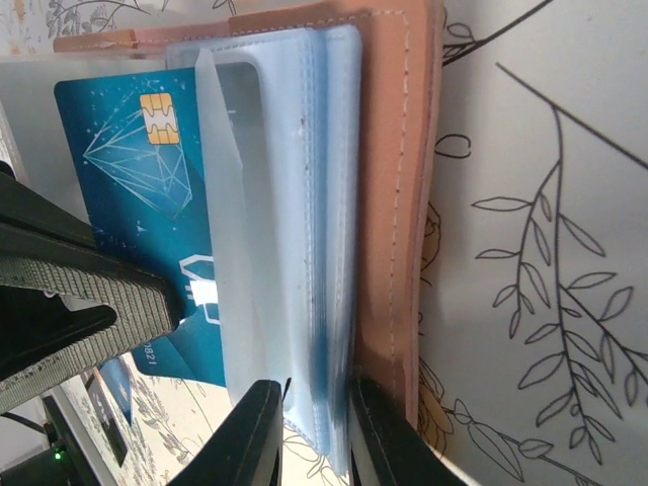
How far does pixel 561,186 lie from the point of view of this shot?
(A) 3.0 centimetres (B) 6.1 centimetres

B

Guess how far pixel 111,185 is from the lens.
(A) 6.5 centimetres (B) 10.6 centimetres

B

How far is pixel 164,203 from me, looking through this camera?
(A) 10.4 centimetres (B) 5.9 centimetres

A

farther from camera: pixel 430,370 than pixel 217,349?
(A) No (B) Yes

A

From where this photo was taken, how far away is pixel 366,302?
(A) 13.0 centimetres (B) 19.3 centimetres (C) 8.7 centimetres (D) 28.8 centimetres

C

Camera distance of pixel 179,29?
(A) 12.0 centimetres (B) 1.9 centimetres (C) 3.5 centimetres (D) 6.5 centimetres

A

